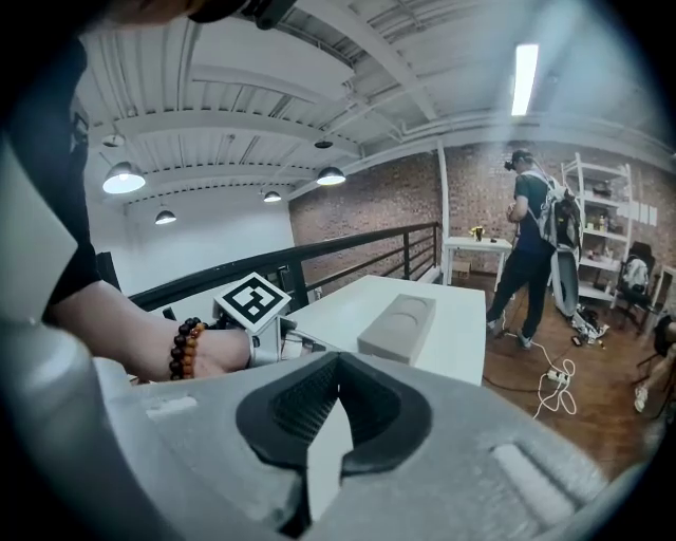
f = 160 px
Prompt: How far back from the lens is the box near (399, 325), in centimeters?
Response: 29.4 cm

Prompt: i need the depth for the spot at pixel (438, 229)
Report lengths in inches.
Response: 85.8 in

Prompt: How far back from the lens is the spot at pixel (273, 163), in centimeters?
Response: 270.9 cm

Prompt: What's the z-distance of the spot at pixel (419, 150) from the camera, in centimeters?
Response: 195.5 cm

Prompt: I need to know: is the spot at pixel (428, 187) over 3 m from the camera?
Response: no

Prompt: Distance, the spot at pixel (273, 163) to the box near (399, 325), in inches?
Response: 143.4 in

